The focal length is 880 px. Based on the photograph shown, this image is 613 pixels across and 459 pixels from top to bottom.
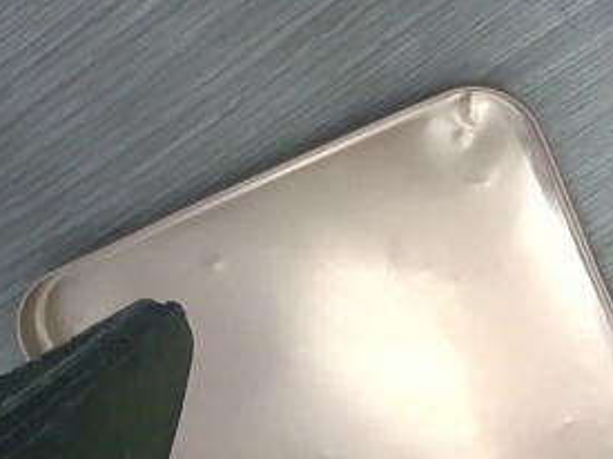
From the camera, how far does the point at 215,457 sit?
0.320m

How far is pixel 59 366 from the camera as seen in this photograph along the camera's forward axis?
4.56 inches

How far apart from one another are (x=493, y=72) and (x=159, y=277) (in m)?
0.130

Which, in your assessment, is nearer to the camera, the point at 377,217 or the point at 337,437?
the point at 377,217

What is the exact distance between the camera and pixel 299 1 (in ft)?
0.897

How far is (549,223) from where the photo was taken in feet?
0.910

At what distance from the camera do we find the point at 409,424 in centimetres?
30.4

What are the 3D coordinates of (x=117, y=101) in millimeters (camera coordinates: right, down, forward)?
(-59, -41, 292)

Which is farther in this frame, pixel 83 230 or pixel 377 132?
pixel 83 230

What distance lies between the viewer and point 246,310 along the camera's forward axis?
30.2 cm

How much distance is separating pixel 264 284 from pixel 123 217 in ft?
0.167

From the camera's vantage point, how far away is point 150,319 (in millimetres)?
140

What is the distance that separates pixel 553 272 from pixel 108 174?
0.149m

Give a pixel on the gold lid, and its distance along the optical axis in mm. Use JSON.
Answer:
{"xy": [388, 388], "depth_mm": 302}

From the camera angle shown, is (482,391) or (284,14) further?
(482,391)

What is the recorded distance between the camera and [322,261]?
293 millimetres

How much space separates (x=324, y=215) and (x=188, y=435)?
0.311ft

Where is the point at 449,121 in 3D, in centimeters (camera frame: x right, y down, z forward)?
(4.5, -3.4, 27.4)
